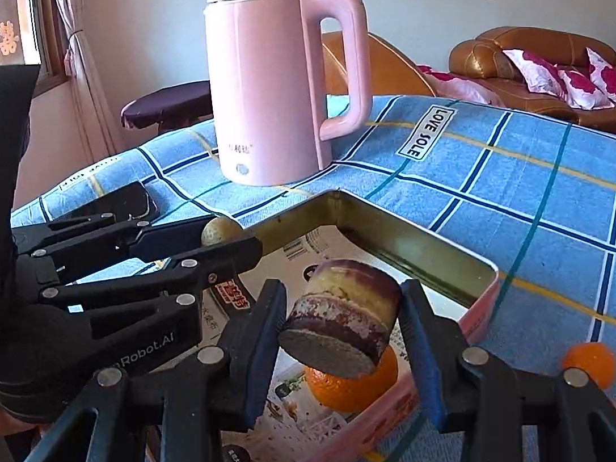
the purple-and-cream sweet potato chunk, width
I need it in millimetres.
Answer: About 30 millimetres.
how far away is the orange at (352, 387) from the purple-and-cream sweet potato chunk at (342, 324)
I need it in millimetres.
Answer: roughly 71 millimetres
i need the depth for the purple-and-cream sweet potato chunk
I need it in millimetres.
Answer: The camera is 92 millimetres from the purple-and-cream sweet potato chunk.
